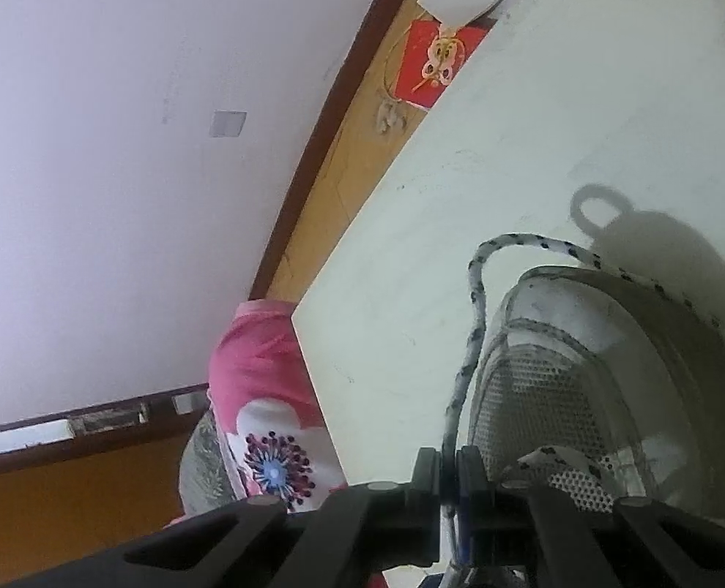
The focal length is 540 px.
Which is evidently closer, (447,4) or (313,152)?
(447,4)

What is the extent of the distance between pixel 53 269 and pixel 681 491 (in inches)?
70.50

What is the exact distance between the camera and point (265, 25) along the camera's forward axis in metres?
1.142

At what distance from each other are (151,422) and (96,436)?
1.225 feet

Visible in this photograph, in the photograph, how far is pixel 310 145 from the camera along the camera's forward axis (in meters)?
1.544

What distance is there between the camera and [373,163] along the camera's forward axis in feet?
4.491

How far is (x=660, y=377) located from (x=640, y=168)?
0.083 metres

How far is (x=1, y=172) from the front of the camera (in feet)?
3.779

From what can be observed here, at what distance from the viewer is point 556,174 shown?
200 mm

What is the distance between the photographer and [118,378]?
230.9 cm

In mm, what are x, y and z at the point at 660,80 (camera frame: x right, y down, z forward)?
(96, -74, 154)

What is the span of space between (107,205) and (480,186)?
1450 millimetres

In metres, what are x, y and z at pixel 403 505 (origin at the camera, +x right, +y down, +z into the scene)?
(0.007, 0.039, 0.095)

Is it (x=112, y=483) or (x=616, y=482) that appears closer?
(x=616, y=482)

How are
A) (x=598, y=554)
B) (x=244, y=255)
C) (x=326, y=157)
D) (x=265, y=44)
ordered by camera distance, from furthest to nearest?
(x=244, y=255) → (x=326, y=157) → (x=265, y=44) → (x=598, y=554)

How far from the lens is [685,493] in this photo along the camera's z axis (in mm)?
113

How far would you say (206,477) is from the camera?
98.0cm

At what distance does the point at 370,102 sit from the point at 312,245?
1.785 feet

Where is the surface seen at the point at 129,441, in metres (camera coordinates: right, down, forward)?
(-1.434, 0.852, 3.015)

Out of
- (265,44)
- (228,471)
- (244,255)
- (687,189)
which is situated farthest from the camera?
(244,255)

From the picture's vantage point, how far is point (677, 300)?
15.5 cm

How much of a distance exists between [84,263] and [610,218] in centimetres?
173.0
